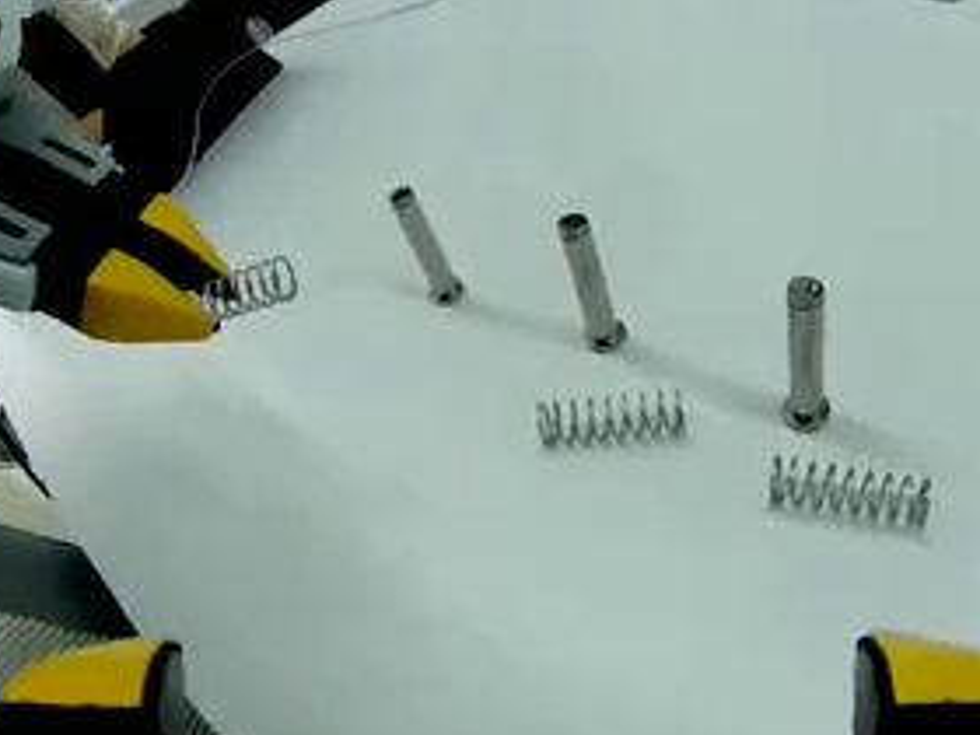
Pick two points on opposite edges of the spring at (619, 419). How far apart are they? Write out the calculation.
True size ≈ 5.2 cm
Opposite edges: (537, 425), (683, 415)
Size in the image = sqrt((683 - 537)^2 + (425 - 415)^2) = 146 px
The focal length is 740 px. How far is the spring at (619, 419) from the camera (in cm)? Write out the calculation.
Distance from the camera = focal length * true size / size in the image = 740 * 5.2 / 146 = 26.4 cm
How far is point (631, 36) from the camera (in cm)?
50.1
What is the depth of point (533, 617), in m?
0.212
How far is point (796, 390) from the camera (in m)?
0.227
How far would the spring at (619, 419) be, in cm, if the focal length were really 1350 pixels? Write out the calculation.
Distance from the camera = focal length * true size / size in the image = 1350 * 5.2 / 146 = 48.1 cm
